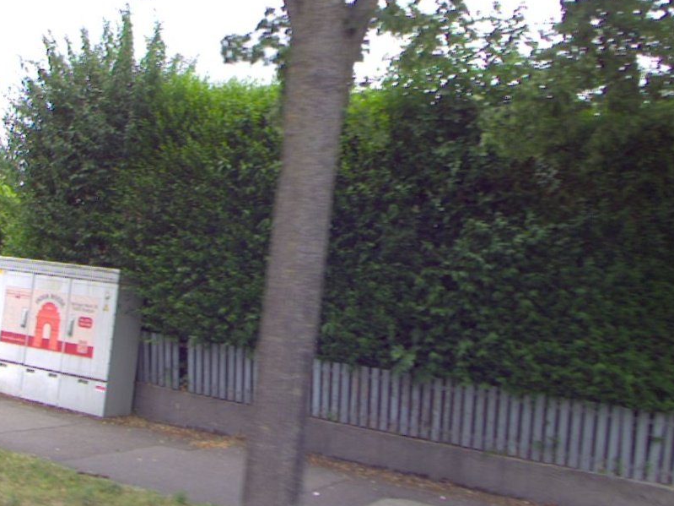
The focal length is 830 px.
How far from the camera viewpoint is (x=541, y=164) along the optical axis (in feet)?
25.1

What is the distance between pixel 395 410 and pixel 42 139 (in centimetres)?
530

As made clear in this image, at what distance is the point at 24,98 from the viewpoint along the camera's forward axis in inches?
385

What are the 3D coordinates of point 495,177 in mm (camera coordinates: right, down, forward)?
(1429, -648, 7898)

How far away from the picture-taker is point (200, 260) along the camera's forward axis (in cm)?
878

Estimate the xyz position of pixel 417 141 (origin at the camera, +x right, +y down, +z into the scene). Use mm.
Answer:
(772, -1035, 8385)

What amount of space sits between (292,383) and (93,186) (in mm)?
6226

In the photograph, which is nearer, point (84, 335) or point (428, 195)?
point (428, 195)

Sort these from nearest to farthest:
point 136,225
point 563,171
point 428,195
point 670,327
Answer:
point 670,327 < point 563,171 < point 428,195 < point 136,225

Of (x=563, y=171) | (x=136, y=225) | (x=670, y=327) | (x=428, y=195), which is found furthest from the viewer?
(x=136, y=225)

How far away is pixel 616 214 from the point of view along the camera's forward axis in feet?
24.4

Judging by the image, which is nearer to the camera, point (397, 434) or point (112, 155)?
point (397, 434)

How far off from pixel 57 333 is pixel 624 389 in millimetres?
6058

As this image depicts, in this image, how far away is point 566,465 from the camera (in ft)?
24.7

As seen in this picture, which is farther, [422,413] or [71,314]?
[71,314]

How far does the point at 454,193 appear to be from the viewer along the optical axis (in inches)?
320

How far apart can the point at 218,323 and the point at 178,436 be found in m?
1.22

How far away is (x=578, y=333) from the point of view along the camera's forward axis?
7335 millimetres

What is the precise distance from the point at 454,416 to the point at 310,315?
4582 mm

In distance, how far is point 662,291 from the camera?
710cm

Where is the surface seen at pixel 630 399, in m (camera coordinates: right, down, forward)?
(2.46, 1.20, 7.24)

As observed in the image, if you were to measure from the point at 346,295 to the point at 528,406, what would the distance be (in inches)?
78.9

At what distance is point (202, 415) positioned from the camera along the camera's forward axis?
902 centimetres
